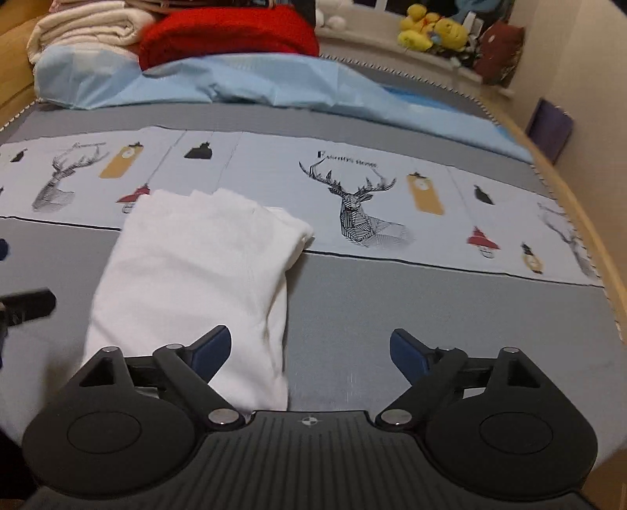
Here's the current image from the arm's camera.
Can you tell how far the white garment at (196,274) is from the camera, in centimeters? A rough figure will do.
30
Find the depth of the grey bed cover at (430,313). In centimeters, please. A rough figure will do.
37
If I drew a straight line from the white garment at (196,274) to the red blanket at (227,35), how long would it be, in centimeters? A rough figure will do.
72
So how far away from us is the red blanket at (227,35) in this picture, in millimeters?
603
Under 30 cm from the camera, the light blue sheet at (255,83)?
no
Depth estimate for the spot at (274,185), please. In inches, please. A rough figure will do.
19
